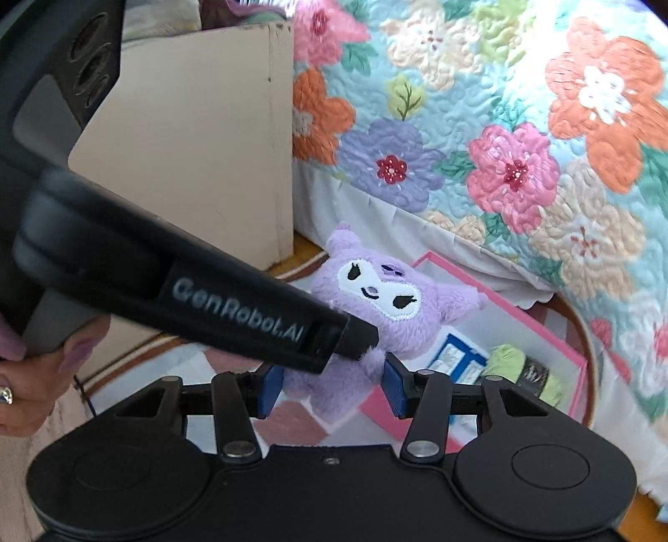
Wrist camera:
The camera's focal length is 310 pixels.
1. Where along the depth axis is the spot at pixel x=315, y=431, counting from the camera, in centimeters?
36 cm.
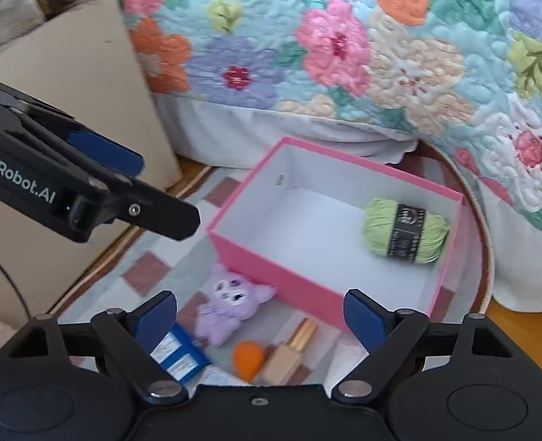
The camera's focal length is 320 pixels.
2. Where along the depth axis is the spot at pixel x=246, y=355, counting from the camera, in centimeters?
37 cm.
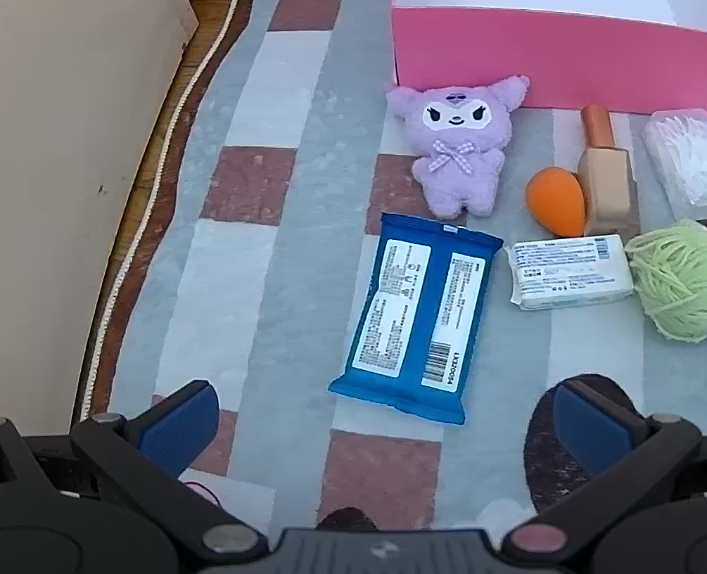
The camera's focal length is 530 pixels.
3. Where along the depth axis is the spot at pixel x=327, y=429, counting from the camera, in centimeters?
33 cm.
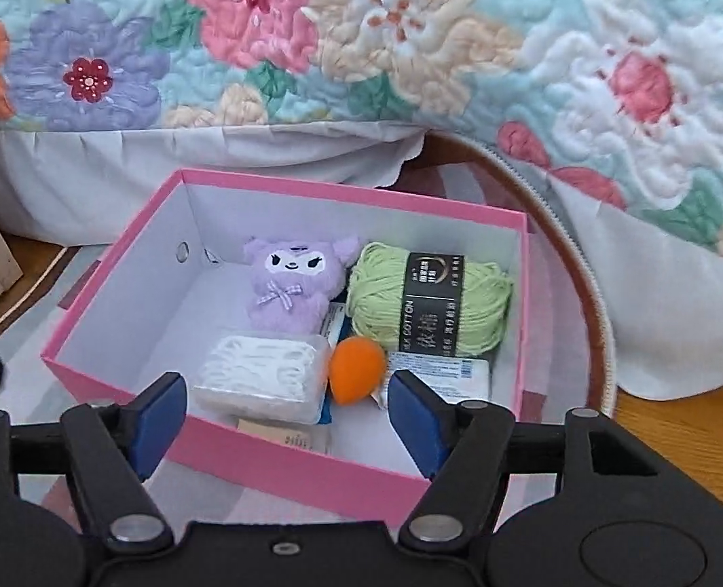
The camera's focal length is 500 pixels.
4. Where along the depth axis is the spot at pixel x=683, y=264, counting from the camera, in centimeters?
29 cm.
